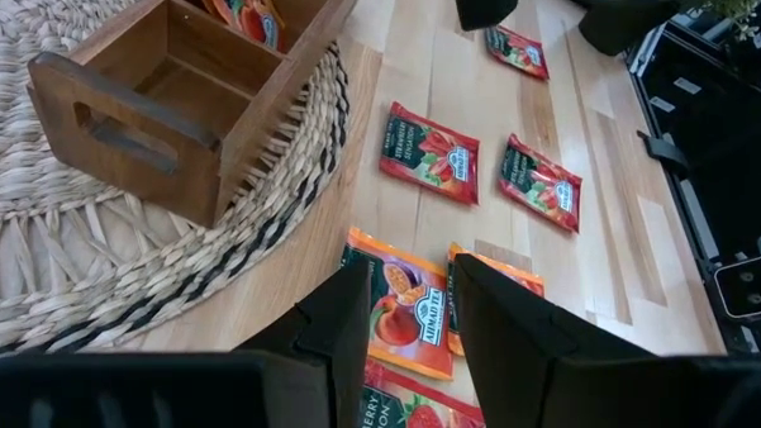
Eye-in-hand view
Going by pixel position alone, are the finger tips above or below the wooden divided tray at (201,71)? below
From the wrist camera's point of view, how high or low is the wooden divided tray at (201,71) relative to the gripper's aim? up: 0.047 metres
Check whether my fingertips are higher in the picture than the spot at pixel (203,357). yes
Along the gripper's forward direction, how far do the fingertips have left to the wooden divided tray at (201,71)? 0.148 metres
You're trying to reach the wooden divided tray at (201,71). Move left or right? left
